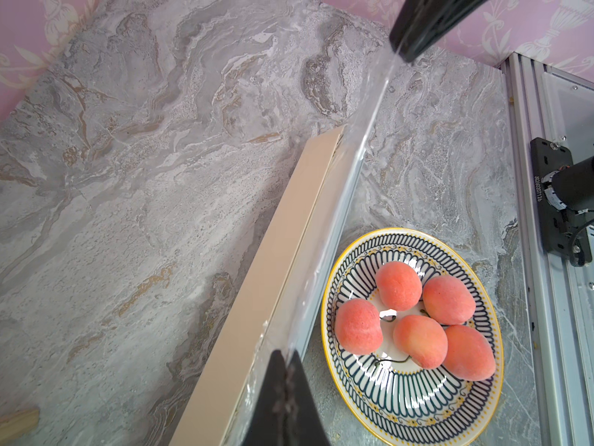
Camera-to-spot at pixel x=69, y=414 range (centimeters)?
21.7 cm

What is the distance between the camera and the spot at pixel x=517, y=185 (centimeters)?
42.5 cm

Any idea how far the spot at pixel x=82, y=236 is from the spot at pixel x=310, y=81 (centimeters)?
37.0 cm

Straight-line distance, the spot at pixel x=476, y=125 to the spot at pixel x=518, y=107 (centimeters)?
12.0 cm

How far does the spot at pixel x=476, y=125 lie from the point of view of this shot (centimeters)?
44.9 cm

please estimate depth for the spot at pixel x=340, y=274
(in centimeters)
28.5 cm

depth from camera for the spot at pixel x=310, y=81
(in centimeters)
40.2 cm

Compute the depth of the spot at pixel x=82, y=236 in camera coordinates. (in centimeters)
26.2 cm

